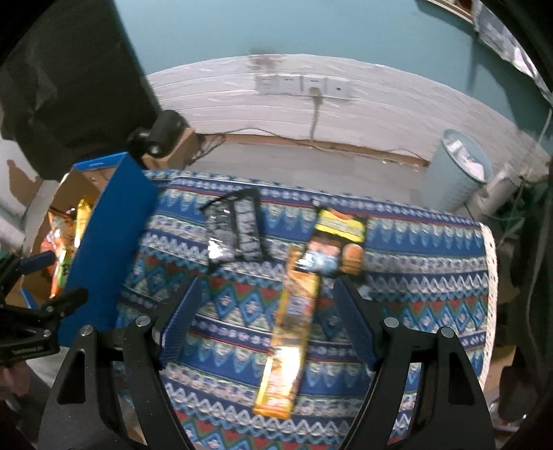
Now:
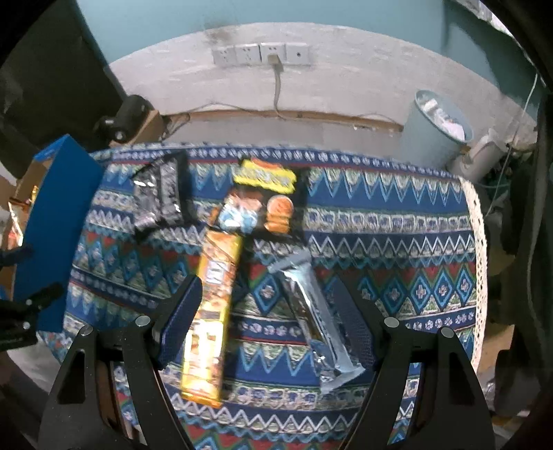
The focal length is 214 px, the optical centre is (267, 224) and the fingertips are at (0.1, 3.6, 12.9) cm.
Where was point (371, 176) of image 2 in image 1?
[415, 225]
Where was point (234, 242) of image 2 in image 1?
[311, 280]
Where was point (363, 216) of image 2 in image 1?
[407, 259]
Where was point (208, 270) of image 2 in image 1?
[290, 304]
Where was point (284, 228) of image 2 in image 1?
[356, 271]
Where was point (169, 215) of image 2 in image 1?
[247, 252]
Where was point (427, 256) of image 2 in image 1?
[452, 291]
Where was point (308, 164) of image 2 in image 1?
[368, 214]
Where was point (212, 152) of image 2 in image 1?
[284, 194]
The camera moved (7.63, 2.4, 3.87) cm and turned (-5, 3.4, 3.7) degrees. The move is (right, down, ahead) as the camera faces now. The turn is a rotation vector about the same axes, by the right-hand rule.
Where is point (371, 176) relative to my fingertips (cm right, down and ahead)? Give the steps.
In image 1: (415, 225)
Lens distortion: too large to triangulate
Estimated depth ≈ 23.7 cm
Right of the camera ≈ 12.9 cm
Down from the camera ≈ -5.9 cm
Offset = (right, down, depth) - fingertips = (12.9, -5.9, 23.7) - (0.1, 3.6, 12.9) = (12.8, -9.5, 10.8) cm
Between the fingers? no
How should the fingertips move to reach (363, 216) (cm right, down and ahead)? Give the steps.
In image 1: (407, 259)
Lens distortion: too large to triangulate
Estimated depth ≈ 23.6 cm
Right of the camera ≈ 11.5 cm
Down from the camera ≈ -0.9 cm
Offset = (right, down, depth) - fingertips = (11.5, -0.9, 23.6) - (0.1, 3.6, 12.9) = (11.4, -4.5, 10.7) cm
Between the fingers? no
